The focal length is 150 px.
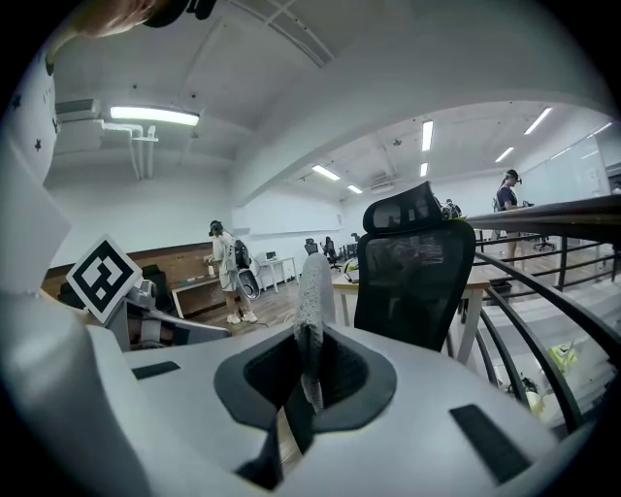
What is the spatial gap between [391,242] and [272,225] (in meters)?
3.645

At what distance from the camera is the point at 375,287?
0.600 m

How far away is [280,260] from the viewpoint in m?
3.456

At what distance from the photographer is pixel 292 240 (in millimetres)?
4449

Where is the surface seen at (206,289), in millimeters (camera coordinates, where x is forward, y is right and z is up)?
(2539, -2178, -799)

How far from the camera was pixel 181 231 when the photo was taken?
7.202 ft

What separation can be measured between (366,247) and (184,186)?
3.396 metres

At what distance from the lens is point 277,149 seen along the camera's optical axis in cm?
191.4

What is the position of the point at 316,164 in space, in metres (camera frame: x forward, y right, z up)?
(3.232, 0.084, 2.075)

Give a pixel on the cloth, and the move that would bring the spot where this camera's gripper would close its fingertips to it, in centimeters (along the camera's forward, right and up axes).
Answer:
(315, 282), offset (0.3, 0.9, 2.8)

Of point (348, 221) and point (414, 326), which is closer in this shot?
point (414, 326)

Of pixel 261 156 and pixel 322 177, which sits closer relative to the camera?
pixel 261 156

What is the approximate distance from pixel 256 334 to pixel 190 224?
328.0cm

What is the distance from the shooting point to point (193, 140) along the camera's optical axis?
1.775 m

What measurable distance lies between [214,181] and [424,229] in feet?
12.058

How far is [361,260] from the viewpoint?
2.328 feet

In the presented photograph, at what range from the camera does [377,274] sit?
23.58 inches
